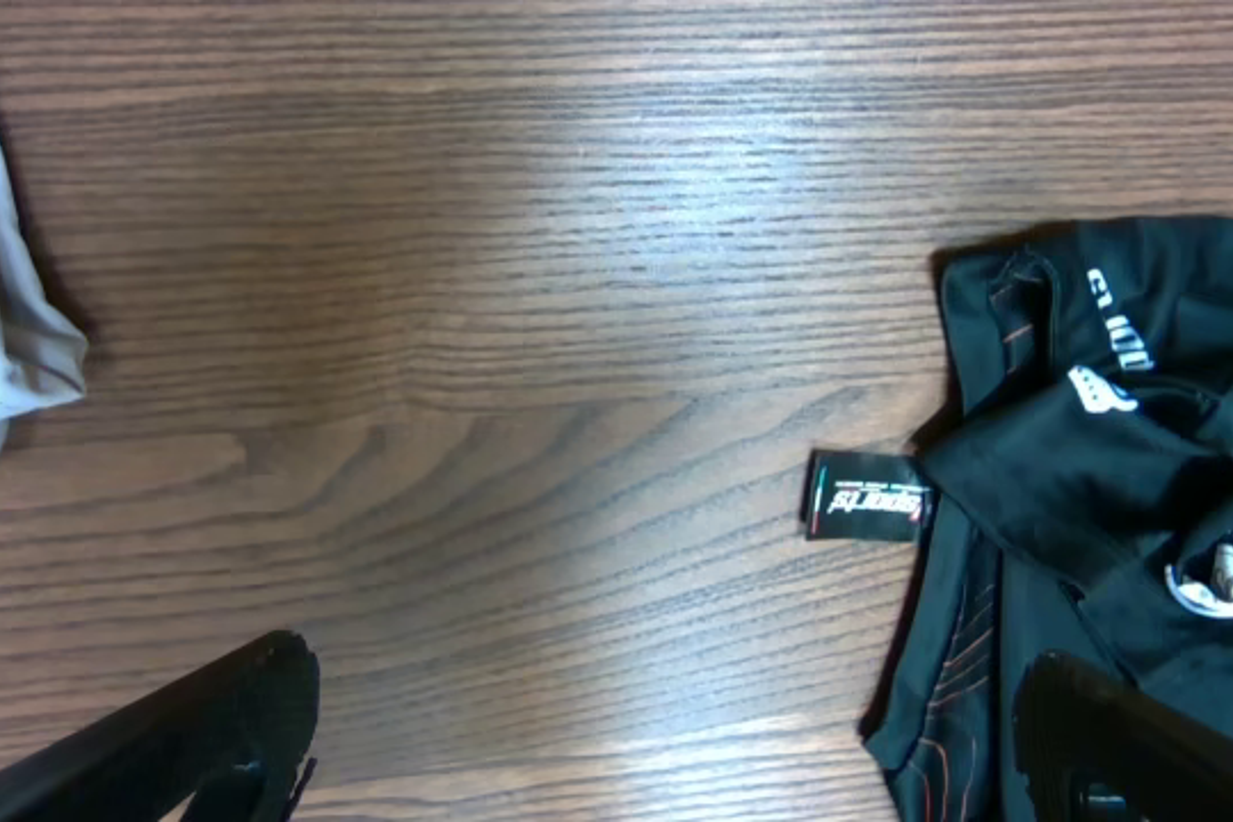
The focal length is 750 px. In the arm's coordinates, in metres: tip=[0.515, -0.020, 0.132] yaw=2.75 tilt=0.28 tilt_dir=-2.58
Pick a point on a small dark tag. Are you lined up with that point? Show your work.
Small dark tag: at (868, 494)
Spot straight below the gripper: (595, 421)
Error right in the image ≈ 0.089 m
Error up in the image ≈ -0.027 m
Image right, in the arm's axes = (cos(yaw), sin(yaw)) = (cos(2.75), sin(2.75)) = (-0.924, 0.382)
Image up, in the arm's axes = (-sin(yaw), cos(yaw)) = (-0.382, -0.924)
Move = error right × image right + error up × image up = 0.089 × (-0.924, 0.382) + (-0.027) × (-0.382, -0.924) = (-0.072, 0.059) m
New position = tip + move = (0.515, -0.020) + (-0.072, 0.059) = (0.443, 0.039) m
Distance to move = √((-0.072)² + 0.059²) = 0.093 m
Lined up (within 0.02 m)? 0.093 ≥ 0.02, so no
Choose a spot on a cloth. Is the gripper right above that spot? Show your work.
Cloth: at (12, 345)
Spot straight below the gripper: (595, 421)
Error right in the image ≈ -0.138 m
Error up in the image ≈ 0.030 m
Image right, in the arm's axes = (cos(yaw), sin(yaw)) = (cos(2.75), sin(2.75)) = (-0.924, 0.382)
Image up, in the arm's axes = (-sin(yaw), cos(yaw)) = (-0.382, -0.924)
Move = error right × image right + error up × image up = -0.138 × (-0.924, 0.382) + 0.030 × (-0.382, -0.924) = (0.116, -0.080) m
New position = tip + move = (0.515, -0.020) + (0.116, -0.080) = (0.631, -0.100) m
Distance to move = √(0.116² + (-0.080)²) = 0.141 m
Lined up (within 0.02 m)? 0.141 ≥ 0.02, so no
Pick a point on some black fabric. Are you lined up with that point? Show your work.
Black fabric: at (1229, 318)
Spot straight below the gripper: (595, 421)
Error right in the image ≈ 0.203 m
Error up in the image ≈ 0.032 m
Image right, in the arm's axes = (cos(yaw), sin(yaw)) = (cos(2.75), sin(2.75)) = (-0.924, 0.382)
Image up, in the arm's axes = (-sin(yaw), cos(yaw)) = (-0.382, -0.924)
Move = error right × image right + error up × image up = 0.203 × (-0.924, 0.382) + 0.032 × (-0.382, -0.924) = (-0.200, 0.048) m
New position = tip + move = (0.515, -0.020) + (-0.200, 0.048) = (0.315, 0.028) m
Distance to move = √((-0.200)² + 0.048²) = 0.206 m
Lined up (within 0.02 m)? 0.206 ≥ 0.02, so no
